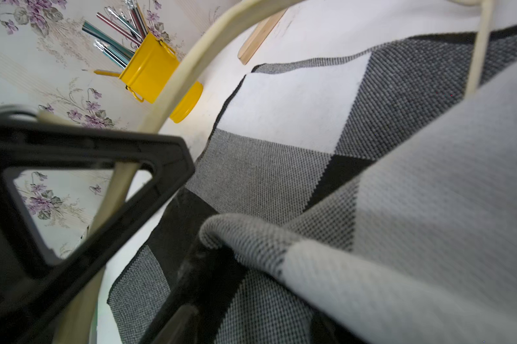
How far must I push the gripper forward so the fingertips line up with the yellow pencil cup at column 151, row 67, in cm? Roughly 34.7 cm.
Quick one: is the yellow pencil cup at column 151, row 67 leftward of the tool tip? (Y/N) Y.
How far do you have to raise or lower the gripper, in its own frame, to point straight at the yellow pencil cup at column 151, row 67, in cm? Up 10.2 cm.
